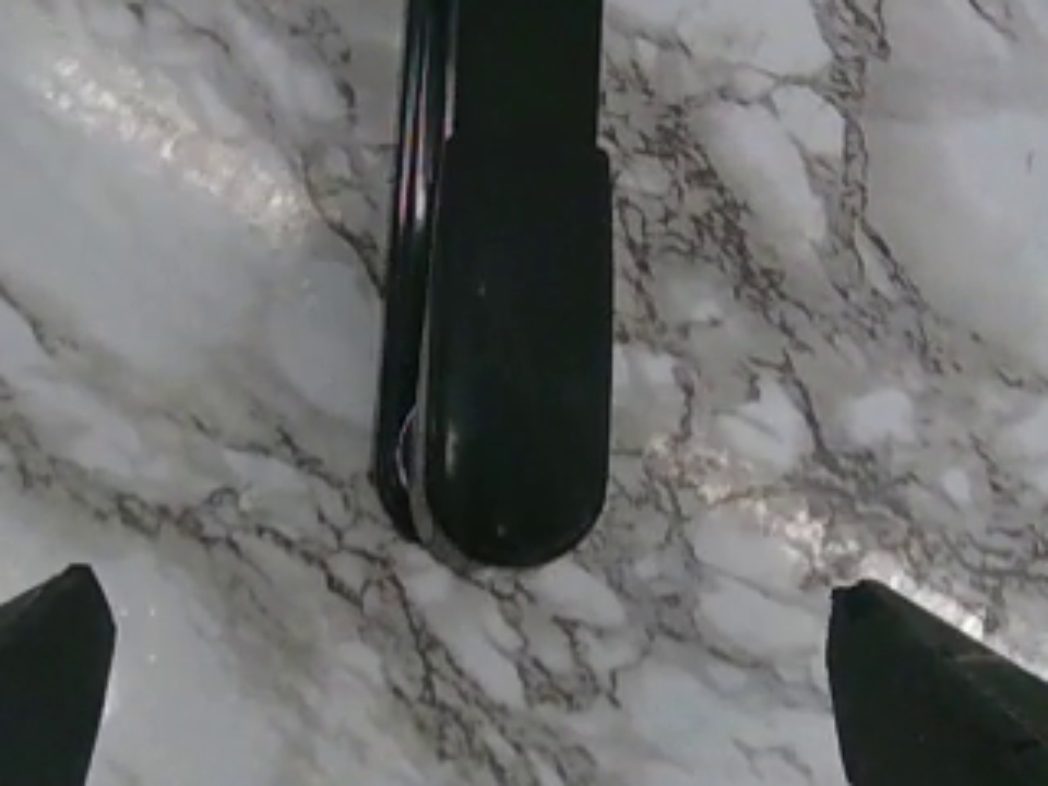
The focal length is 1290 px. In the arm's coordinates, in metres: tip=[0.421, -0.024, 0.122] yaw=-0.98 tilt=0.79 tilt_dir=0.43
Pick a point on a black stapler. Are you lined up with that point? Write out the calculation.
Black stapler: pixel (492, 424)
Spot straight below the gripper: (431, 549)
Error right in the image ≈ 0.009 m
Error up in the image ≈ 0.019 m
Image right, in the arm's axes = (cos(yaw), sin(yaw)) = (cos(-0.98), sin(-0.98)) = (0.557, -0.830)
Image up, in the arm's axes = (-sin(yaw), cos(yaw)) = (0.830, 0.557)
Move = error right × image right + error up × image up = 0.009 × (0.557, -0.830) + 0.019 × (0.830, 0.557) = (0.021, 0.003) m
Goal = tip + move = (0.421, -0.024) + (0.021, 0.003) = (0.442, -0.021) m
Distance to move = √(0.021² + 0.003²) = 0.021 m
Lined up (within 0.02 m)? 0.021 ≥ 0.02, so no
